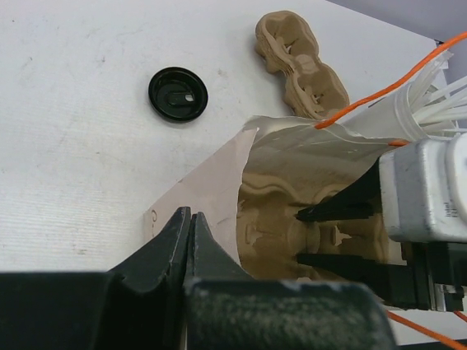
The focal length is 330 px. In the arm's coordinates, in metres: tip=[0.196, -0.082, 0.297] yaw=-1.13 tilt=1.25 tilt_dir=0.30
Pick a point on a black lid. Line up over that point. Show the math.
Black lid: pixel (177, 94)
Spot straight below the gripper: (114, 263)
Offset right in the image ≈ 0.069 m
Offset up in the image ≈ 0.256 m
Image right, in the arm's axes = (cos(yaw), sin(yaw)) = (cos(-1.13), sin(-1.13)) = (0.427, -0.904)
Image up, in the arm's axes = (-sin(yaw), cos(yaw)) = (0.904, 0.427)
Move = offset right × image right + offset up × image up = 0.069 × (0.427, -0.904) + 0.256 × (0.904, 0.427) = (0.261, 0.047) m
New position = tip + move = (0.196, -0.082) + (0.261, 0.047) = (0.457, -0.035) m
Distance to move = √(0.261² + 0.047²) = 0.265 m
Lined up before moving (within 0.02 m)? 0.265 ≥ 0.02, so no
